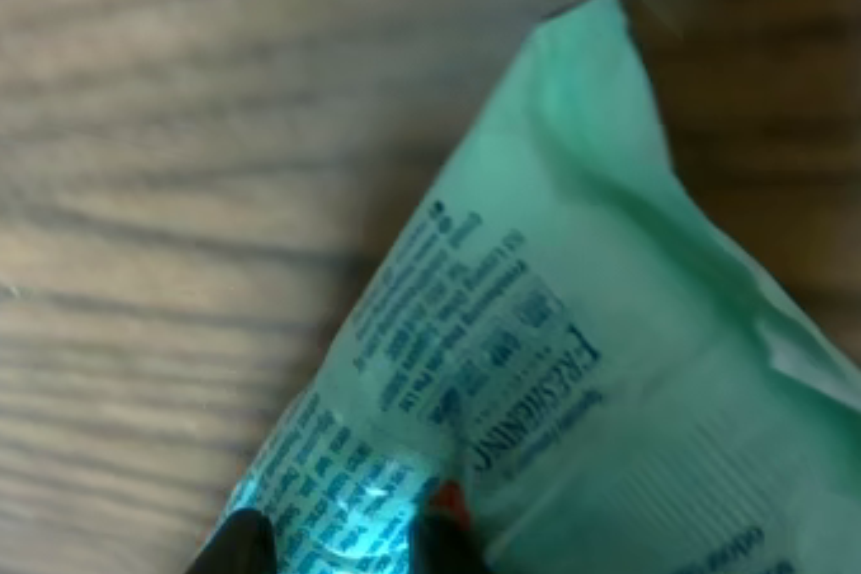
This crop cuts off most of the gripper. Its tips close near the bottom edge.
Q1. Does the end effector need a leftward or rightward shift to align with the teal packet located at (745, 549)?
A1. right

